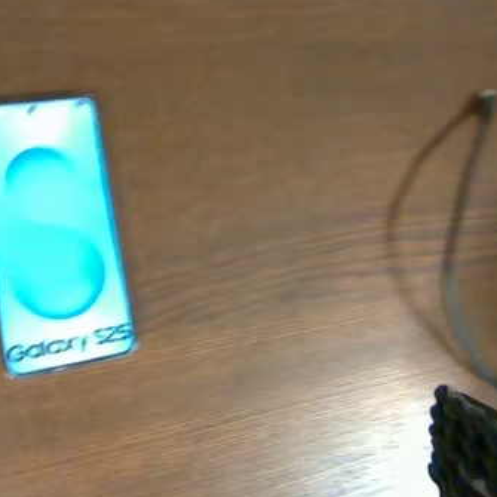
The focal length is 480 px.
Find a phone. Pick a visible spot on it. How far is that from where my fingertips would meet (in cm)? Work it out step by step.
Where the fingertips would meet: at (205, 420), depth ~ 9.5 cm
Phone: at (36, 147), depth ~ 26.7 cm
Forward = object depth - fingertip depth = 26.7 - 9.5 = 17.2 cm
Right of the fingertips ~ -9.6 cm
Down from the fingertips ~ -9.1 cm
Distance = sqrt(forward**2 + right**2 + down**2) = sqrt(17.2**2 + (-9.6)**2 + (-9.1)**2) = 21.7 cm
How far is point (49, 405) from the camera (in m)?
0.265
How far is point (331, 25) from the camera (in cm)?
32.9
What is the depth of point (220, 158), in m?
0.301
